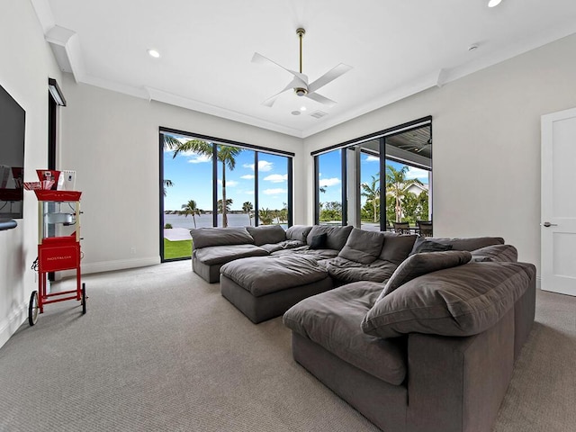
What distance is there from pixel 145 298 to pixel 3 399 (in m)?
1.54

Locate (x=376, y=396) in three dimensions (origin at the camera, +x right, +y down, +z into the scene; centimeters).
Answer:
(42, 85, 116)

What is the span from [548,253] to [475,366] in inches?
128

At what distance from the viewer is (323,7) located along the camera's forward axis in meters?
2.62

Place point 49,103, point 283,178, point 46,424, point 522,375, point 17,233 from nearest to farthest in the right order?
point 46,424
point 522,375
point 17,233
point 49,103
point 283,178

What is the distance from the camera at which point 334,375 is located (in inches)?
53.6

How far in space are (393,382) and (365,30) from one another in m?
3.55

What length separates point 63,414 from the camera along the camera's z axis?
1250 mm

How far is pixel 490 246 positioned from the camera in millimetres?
2291

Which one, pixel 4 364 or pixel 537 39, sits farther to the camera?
pixel 537 39

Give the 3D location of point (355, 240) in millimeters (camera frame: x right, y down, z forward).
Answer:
(961, 350, 3473)

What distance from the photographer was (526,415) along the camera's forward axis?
48.4 inches

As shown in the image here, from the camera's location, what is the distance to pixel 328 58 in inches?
137

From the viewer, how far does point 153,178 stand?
4613mm

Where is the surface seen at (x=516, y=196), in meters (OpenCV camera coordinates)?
(3.08, -0.26, 3.32)

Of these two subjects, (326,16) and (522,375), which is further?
(326,16)

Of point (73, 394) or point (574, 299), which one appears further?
point (574, 299)

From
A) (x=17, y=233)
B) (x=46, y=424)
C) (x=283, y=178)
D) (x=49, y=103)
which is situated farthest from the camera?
(x=283, y=178)

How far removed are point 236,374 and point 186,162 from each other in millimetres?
4770

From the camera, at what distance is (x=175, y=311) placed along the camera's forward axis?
252 centimetres

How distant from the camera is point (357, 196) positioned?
604 cm

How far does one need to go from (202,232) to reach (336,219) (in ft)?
11.2

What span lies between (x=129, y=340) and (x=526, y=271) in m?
2.81
